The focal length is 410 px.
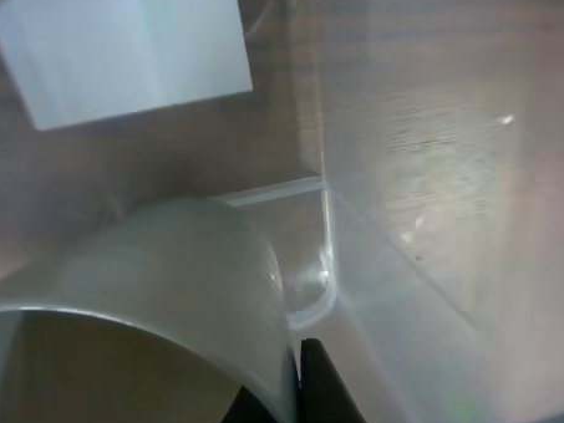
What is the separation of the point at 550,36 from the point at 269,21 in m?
0.12

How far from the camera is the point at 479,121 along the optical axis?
17.3 centimetres

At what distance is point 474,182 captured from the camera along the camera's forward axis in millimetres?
189

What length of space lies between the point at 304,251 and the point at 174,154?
0.240 ft

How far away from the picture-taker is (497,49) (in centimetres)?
16.0

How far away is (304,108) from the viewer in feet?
0.51

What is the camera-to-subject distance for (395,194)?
0.18 m

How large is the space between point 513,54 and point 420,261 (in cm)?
10.4

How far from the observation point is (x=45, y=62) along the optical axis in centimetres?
13.0

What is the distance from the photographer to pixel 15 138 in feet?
0.47

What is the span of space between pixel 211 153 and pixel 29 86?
0.06 metres

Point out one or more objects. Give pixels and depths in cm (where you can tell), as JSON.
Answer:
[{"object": "cup", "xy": [121, 317]}, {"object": "white base label", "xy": [121, 49], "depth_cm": 13.2}, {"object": "moulded corner step", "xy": [315, 241], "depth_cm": 18.7}]

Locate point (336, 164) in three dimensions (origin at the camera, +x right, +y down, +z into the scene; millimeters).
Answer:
(23, -20, 170)

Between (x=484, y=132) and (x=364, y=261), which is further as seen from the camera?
(x=364, y=261)

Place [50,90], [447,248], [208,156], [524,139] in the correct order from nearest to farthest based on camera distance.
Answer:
[50,90] < [208,156] < [524,139] < [447,248]

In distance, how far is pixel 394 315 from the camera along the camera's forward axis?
0.727ft

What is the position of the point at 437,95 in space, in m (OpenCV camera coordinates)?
(0.064, -0.048, 0.164)

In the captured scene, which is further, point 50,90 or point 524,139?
point 524,139
